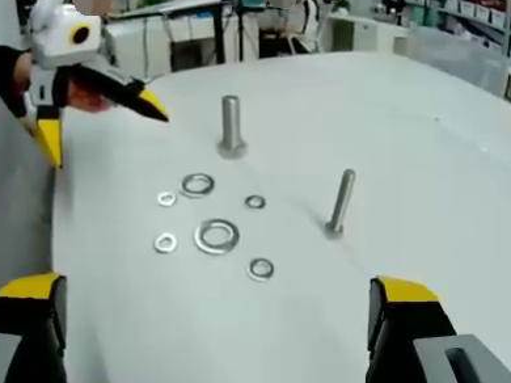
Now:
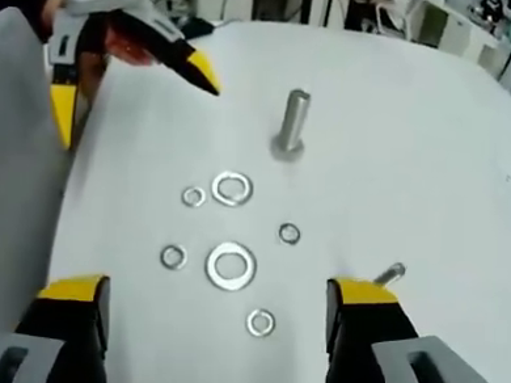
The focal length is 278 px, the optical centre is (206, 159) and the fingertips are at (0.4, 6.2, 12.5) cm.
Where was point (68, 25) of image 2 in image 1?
[42, 77]
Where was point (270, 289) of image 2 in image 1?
[256, 243]
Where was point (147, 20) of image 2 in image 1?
[102, 70]
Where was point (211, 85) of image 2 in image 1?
[161, 114]
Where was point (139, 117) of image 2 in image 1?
[105, 152]
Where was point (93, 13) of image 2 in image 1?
[60, 67]
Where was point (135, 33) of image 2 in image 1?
[93, 83]
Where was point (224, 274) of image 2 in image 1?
[212, 244]
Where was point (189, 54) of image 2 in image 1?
[140, 92]
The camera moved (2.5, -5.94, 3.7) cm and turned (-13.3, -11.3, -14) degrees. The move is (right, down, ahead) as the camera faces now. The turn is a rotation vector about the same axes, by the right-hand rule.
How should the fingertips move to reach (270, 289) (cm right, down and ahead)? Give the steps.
In image 1: (256, 243)
Lens distortion: too large to triangulate
Depth by eye ≈ 17.4 cm
Right of the camera ≈ 4.4 cm
Down from the camera ≈ 8.9 cm
From the fingertips = (right, down, depth) - fingertips = (4.4, 8.9, 17.4) - (0.4, 6.2, 12.5) = (4.0, 2.7, 4.9) cm
Would the fingertips close on that exact spot? no
